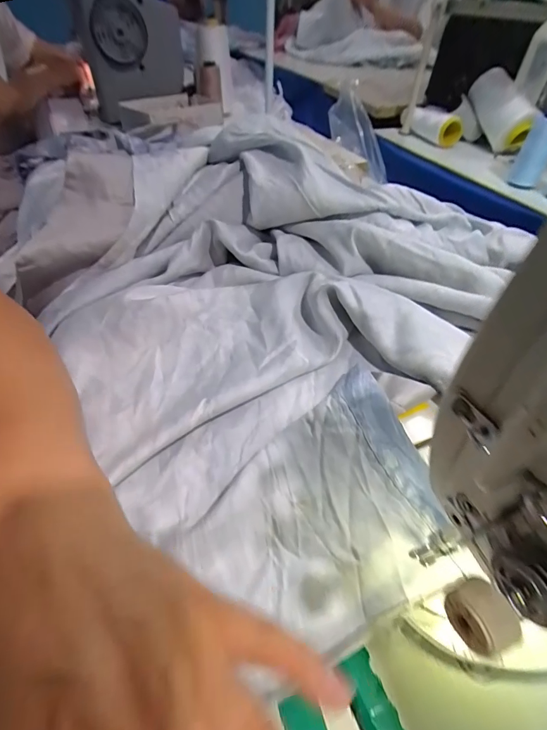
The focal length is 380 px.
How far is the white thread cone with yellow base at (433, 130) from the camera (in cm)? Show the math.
Edges: (412, 118), (461, 136)
Real size ≈ 12.1 cm
Size in pixels = sqrt((461 - 412)^2 + (136 - 118)^2) = 52 px
Depth = focal length * real size / size in pixels = 380 * 12.1 / 52 = 88.4 cm
